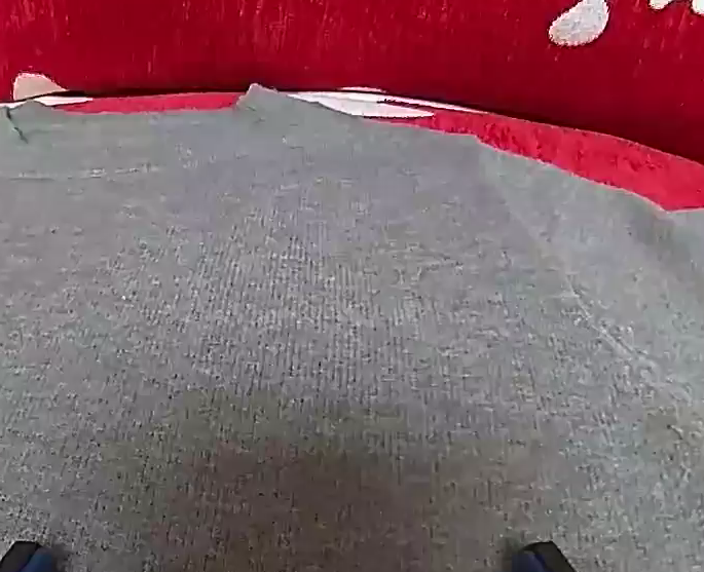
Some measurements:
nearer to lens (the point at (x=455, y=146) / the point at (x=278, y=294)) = point at (x=278, y=294)
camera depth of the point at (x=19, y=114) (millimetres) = 285
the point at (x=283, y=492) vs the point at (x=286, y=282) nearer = point at (x=283, y=492)
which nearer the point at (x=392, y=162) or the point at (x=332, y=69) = point at (x=392, y=162)
